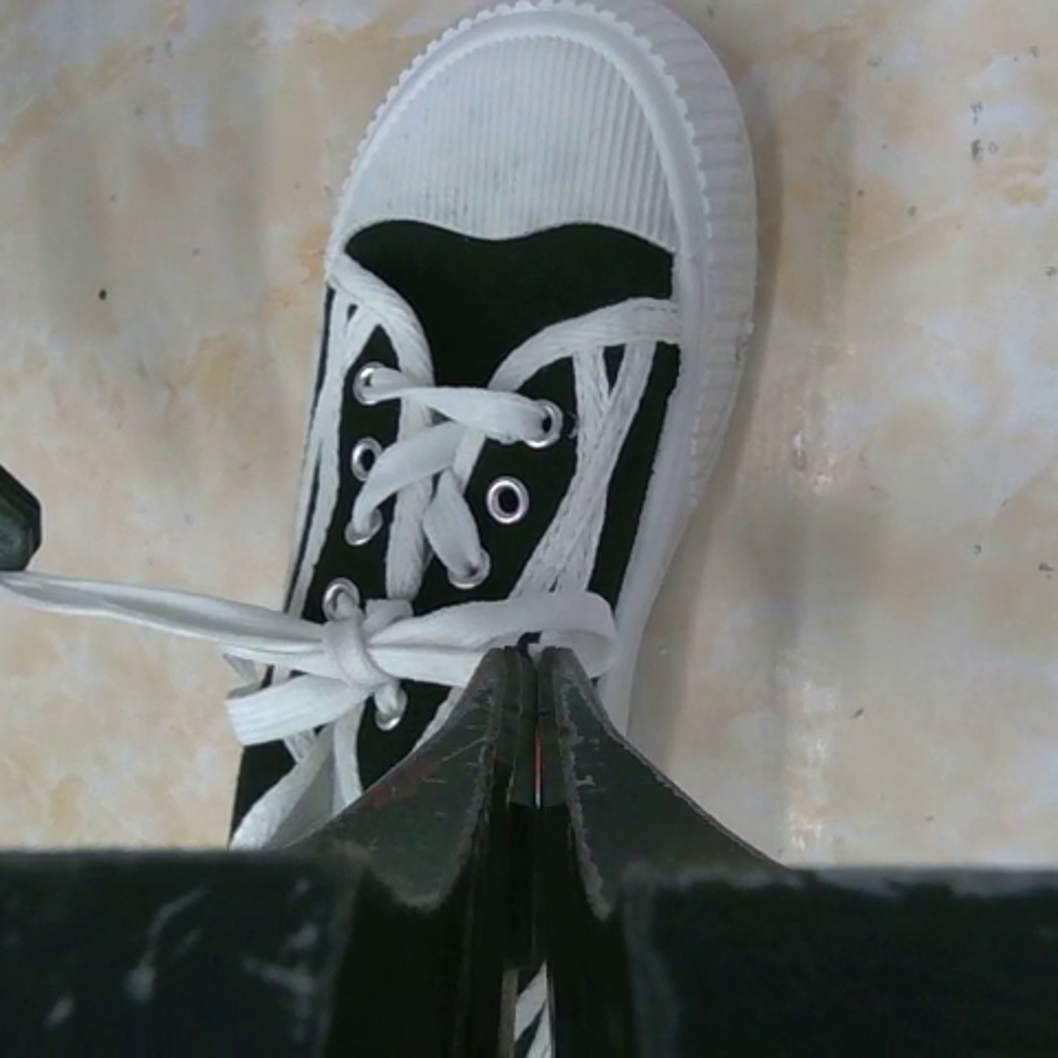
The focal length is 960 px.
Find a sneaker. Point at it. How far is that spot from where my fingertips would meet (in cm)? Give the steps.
Where the fingertips would meet: pixel (535, 667), depth ≈ 14.9 cm
Sneaker: pixel (543, 230), depth ≈ 17.5 cm
Ahead = object depth - fingertip depth = 17.5 - 14.9 = 2.6 cm
Right of the fingertips ≈ 0.1 cm
Down from the fingertips ≈ -7.7 cm
Straight-line distance = √(ahead² + right² + down²) = √(2.6² + 0.1² + (-7.7)²) = 8.1 cm
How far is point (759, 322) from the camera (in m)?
0.20
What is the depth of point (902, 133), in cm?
18.6
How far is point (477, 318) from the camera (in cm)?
18.3
